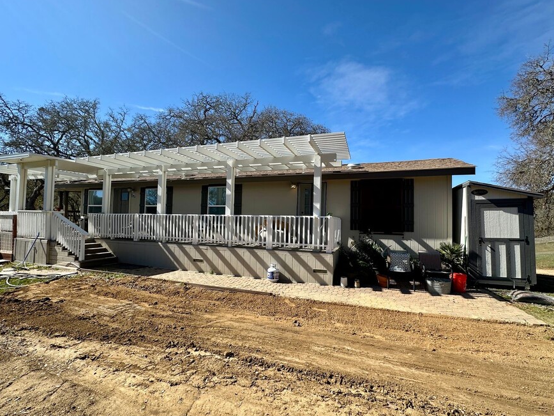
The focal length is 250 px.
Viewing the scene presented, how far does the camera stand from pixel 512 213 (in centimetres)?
623

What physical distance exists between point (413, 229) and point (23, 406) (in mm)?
8416

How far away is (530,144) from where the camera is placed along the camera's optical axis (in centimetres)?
1125

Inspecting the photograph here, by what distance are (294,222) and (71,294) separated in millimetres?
5105

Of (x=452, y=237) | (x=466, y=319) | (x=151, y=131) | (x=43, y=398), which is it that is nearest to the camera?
(x=43, y=398)

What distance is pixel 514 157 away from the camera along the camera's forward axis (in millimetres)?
11295

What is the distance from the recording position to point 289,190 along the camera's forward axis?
9449 mm

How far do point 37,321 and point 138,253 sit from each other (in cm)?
468

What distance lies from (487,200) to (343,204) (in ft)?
12.6

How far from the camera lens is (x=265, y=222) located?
25.9ft

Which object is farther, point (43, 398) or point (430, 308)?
point (430, 308)

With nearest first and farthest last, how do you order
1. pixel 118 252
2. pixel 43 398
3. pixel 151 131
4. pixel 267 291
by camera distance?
1. pixel 43 398
2. pixel 267 291
3. pixel 118 252
4. pixel 151 131

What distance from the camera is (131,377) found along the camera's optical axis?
8.30 ft

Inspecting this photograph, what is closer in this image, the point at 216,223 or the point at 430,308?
the point at 430,308

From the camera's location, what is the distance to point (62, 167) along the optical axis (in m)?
9.08

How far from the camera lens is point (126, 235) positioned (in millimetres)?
8857

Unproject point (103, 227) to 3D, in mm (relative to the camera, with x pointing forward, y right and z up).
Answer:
(9150, -6196, -715)

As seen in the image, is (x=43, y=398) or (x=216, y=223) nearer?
(x=43, y=398)

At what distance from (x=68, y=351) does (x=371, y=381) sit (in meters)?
3.50

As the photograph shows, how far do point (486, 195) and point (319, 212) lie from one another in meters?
4.34

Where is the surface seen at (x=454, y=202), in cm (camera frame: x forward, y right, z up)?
(755, 540, 17)

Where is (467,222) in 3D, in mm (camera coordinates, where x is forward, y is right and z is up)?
(6621, 5093, -377)

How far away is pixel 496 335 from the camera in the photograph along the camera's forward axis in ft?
11.9
